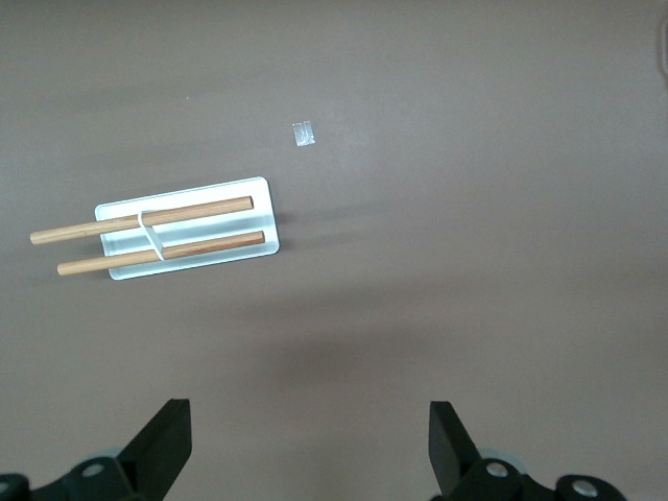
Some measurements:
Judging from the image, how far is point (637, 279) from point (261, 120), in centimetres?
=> 57.2 centimetres
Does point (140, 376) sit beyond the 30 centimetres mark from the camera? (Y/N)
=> Y
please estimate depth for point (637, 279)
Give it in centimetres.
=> 57.2 centimetres
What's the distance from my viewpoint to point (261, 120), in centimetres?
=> 53.9 centimetres
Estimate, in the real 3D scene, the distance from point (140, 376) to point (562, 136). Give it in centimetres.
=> 68.1 centimetres
